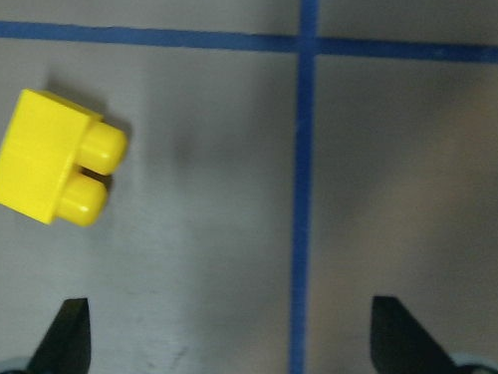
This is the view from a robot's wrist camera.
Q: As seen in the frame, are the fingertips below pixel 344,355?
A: No
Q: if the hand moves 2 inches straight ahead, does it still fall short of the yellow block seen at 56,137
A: Yes
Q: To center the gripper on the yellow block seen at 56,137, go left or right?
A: Left
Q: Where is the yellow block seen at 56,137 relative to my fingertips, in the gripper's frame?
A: Left 3.4 inches; up 1.9 inches; forward 3.4 inches
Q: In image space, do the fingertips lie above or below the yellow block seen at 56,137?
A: Below
